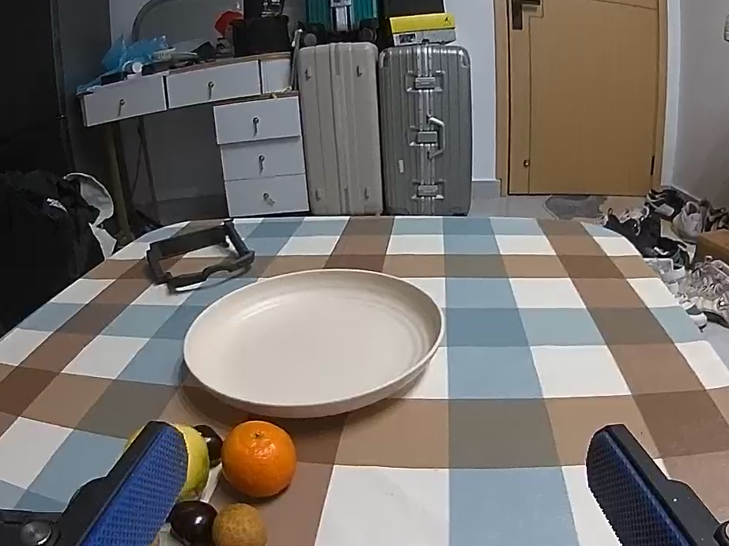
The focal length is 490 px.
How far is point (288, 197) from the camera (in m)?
2.213
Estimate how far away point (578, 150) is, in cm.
251.9
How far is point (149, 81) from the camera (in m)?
1.869
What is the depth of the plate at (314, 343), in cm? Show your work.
Actual size ≈ 20.2 cm
Edges: (184, 355), (442, 332)
Size in pixels = sqrt((442 - 184)^2 + (355 - 332)^2) = 259 px
Distance = focal length * actual size / size in pixels = 490 * 20.2 / 259 = 38.2 cm
